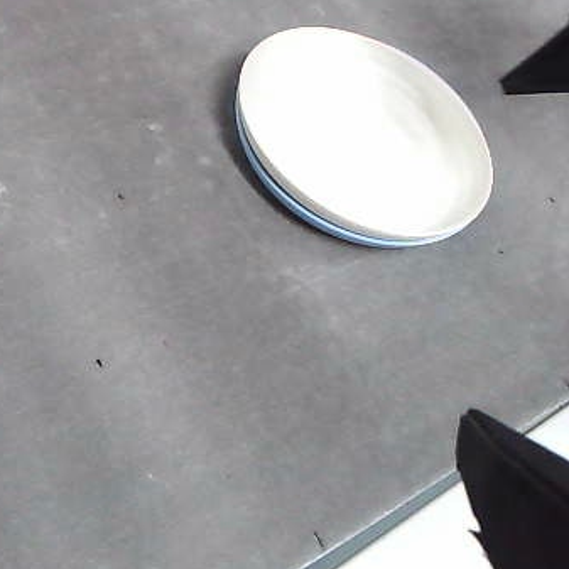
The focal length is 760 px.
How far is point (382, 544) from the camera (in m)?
0.43
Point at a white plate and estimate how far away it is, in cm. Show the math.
Pixel: (363, 132)
Opposite edges: (235, 95), (491, 188)
Apparent size = √((491 − 235)² + (188 − 95)²) = 272 px
Actual size ≈ 19.9 cm
Depth = focal length × actual size / apparent size = 760 × 19.9 / 272 = 55.6 cm
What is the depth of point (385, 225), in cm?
53.8
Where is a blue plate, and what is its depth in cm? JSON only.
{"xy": [335, 232], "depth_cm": 52.3}
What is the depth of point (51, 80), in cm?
55.2
